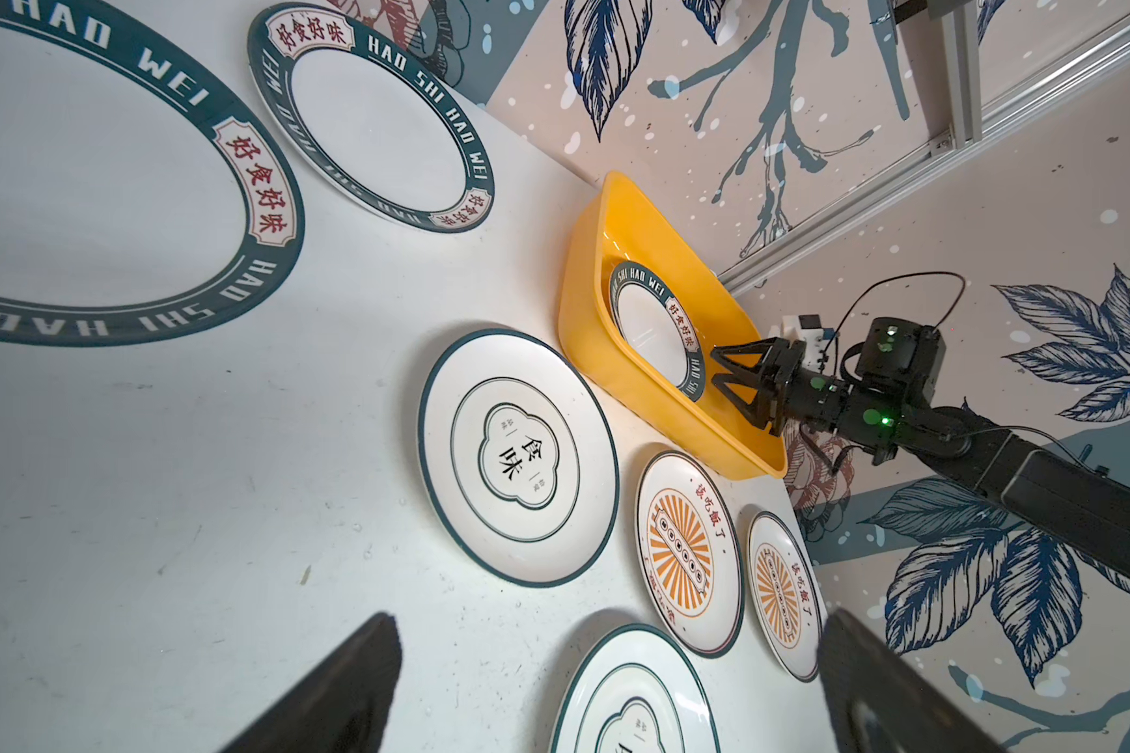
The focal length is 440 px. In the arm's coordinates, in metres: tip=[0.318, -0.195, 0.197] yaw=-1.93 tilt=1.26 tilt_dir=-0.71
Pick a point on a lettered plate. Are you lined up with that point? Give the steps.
Lettered plate: pixel (516, 446)
Going straight down, the gripper lands at: (300, 688)
Offset right in the picture ≈ 0.091 m
Offset up in the picture ≈ 0.147 m
Picture right, in the arm's axes = (cos(yaw), sin(yaw)) = (cos(-1.93), sin(-1.93)) = (-0.352, -0.936)
Picture up, in the arm's axes = (-sin(yaw), cos(yaw)) = (0.936, -0.352)
Move = offset right × picture right + offset up × picture up = 0.091 × (-0.352, -0.936) + 0.147 × (0.936, -0.352) = (0.106, -0.137) m
Target = tip + move = (0.318, -0.195) + (0.106, -0.137) = (0.424, -0.332) m
Length of the move = √(0.106² + (-0.137)²) = 0.173 m
Lined up (within 0.02 m)? 0.173 ≥ 0.02, so no
